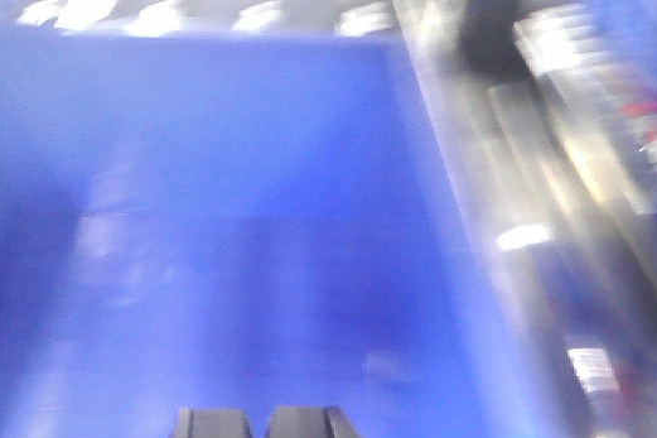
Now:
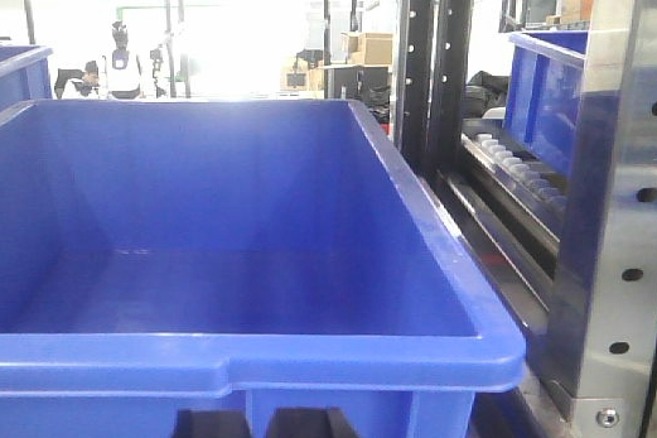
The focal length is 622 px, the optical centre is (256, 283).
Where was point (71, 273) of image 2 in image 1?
[33, 249]
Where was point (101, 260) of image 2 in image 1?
[70, 227]
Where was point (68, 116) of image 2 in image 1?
[15, 49]
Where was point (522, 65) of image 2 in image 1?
out of view
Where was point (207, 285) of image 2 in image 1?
[199, 276]
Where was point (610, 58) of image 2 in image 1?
out of view
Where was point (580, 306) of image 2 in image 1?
out of view
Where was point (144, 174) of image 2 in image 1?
[118, 123]
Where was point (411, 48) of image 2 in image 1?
out of view
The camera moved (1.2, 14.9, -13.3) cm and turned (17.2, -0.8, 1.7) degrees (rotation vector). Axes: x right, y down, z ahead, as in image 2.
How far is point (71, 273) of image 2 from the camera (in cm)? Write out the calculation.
Same point in image 1: (33, 249)
Lens distortion: small
With the camera's turn undone = (33, 249) rotated by (-17.2, 0.8, -1.7) degrees = (38, 445)
Disparity in y = 445 - 273 = 172 px
Pixels from centre = 445 - 283 = 162 px
Depth = (focal length · move down - pixels from centre · move ahead) / disparity = (622 · 14.9 - 162 · (-13.3)) / 172 = (9267.8 - (-2154.6)) / 172 = 11422.4 / 172 = 66.4 cm
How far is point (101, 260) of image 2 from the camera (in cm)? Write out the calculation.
Same point in image 1: (70, 227)
Lens distortion: small
With the camera's turn undone = (70, 227) rotated by (-17.2, 0.8, -1.7) degrees = (77, 421)
Disparity in y = 421 - 260 = 161 px
Pixels from centre = 421 - 283 = 138 px
Depth = (focal length · move down - pixels from centre · move ahead) / disparity = (622 · 14.9 - 138 · (-13.3)) / 161 = (9267.8 - (-1835.4)) / 161 = 11103.2 / 161 = 69.0 cm
